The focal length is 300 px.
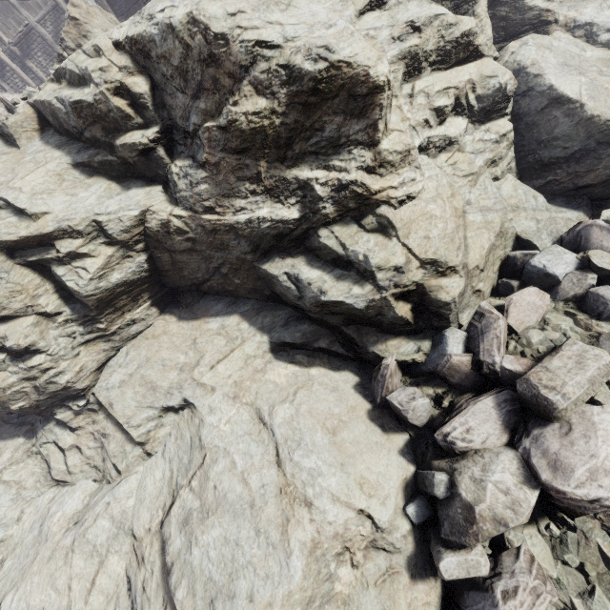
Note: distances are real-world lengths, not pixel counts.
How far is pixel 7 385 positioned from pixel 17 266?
7.46 ft

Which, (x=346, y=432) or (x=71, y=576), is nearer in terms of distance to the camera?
(x=346, y=432)

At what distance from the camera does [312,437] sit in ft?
15.6

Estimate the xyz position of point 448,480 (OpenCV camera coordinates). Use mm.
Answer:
(1804, 2212, 3836)

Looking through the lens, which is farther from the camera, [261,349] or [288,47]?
[261,349]

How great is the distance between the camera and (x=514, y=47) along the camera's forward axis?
582cm

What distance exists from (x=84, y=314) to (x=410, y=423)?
605 centimetres

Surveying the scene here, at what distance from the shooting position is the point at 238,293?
630 cm

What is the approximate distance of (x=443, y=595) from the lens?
12.5 feet

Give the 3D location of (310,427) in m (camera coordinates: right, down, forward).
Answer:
(0.08, 1.97, 4.91)

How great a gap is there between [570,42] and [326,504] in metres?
9.09

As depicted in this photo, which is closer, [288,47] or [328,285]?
[288,47]

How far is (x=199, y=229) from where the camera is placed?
16.6ft

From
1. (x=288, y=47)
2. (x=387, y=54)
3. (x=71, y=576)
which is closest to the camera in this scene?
(x=288, y=47)

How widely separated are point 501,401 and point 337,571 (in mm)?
3030

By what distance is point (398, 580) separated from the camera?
12.5 ft

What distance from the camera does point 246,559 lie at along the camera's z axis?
12.8 feet

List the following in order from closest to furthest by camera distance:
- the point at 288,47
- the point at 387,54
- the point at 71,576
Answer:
the point at 288,47, the point at 387,54, the point at 71,576

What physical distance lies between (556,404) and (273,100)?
4.96 meters

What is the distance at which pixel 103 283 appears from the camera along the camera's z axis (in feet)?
17.3

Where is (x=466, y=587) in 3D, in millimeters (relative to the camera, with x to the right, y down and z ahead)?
(1907, 3335, 3600)

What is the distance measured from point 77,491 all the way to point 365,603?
6.20 metres

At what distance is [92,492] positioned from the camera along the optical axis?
643cm
